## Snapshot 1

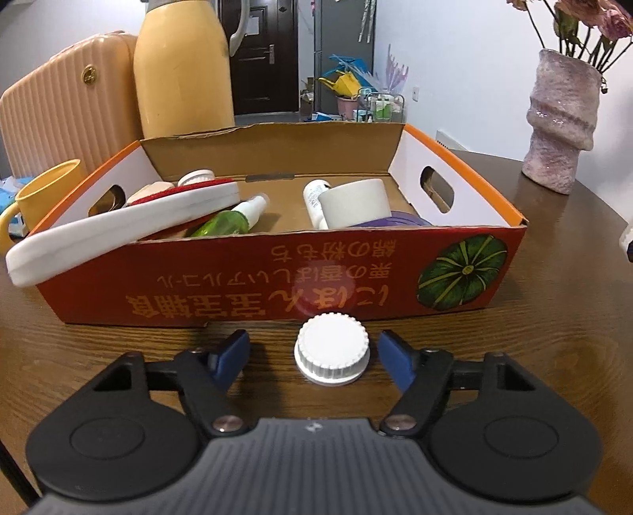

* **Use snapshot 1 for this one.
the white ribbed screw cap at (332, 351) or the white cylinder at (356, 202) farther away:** white cylinder
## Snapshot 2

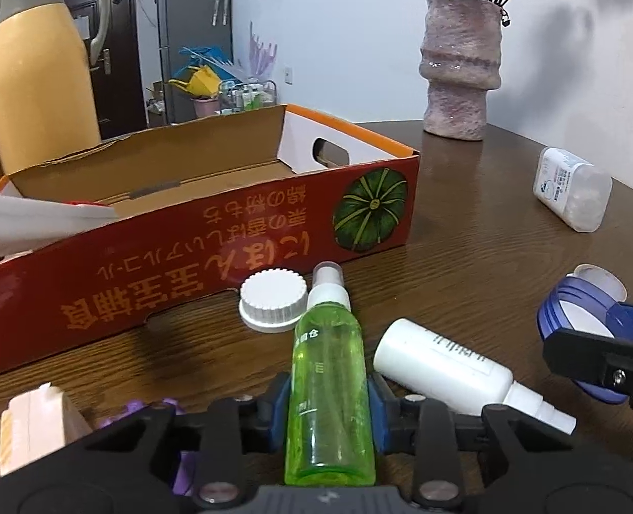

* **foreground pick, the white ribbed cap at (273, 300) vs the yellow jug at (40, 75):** white ribbed cap
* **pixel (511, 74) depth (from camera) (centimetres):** 64
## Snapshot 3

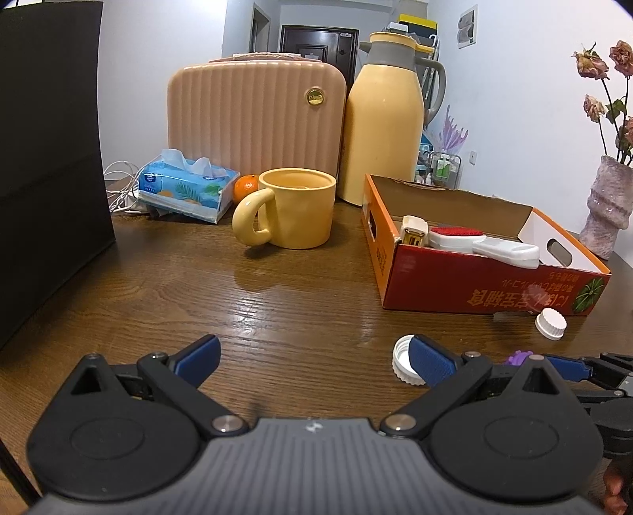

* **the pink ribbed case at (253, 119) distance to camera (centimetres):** 43
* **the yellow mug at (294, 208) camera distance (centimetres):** 33
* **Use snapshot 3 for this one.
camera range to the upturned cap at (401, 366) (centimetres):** 20
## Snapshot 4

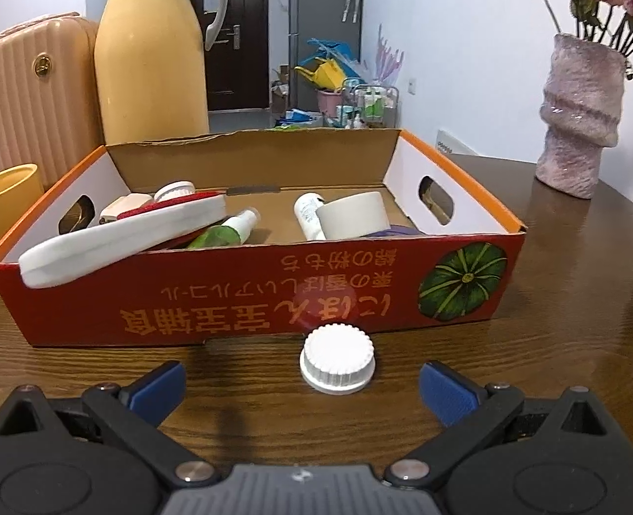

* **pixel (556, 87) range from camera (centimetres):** 41
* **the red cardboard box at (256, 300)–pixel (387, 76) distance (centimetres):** 218
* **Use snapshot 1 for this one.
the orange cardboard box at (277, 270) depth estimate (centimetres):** 14
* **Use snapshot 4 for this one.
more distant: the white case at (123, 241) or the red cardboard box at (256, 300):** red cardboard box
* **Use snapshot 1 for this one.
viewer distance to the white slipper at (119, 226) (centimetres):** 11
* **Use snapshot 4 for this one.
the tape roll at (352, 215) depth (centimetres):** 23
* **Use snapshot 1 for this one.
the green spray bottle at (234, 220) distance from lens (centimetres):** 22
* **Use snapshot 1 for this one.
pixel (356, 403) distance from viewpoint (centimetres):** 14
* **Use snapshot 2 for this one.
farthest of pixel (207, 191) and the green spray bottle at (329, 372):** pixel (207, 191)
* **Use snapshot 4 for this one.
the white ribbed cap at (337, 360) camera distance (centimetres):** 19
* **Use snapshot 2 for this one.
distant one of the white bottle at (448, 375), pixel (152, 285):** pixel (152, 285)
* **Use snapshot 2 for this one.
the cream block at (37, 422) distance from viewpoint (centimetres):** 10
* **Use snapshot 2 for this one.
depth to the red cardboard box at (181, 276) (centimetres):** 20
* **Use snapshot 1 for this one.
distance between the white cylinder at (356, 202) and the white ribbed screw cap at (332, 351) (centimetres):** 9
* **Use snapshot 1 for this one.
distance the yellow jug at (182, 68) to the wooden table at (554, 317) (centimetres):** 47
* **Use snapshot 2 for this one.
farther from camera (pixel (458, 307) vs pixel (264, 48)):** pixel (264, 48)
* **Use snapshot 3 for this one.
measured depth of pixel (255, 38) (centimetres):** 305
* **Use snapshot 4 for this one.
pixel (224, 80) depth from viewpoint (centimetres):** 411
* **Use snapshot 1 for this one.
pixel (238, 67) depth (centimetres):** 362
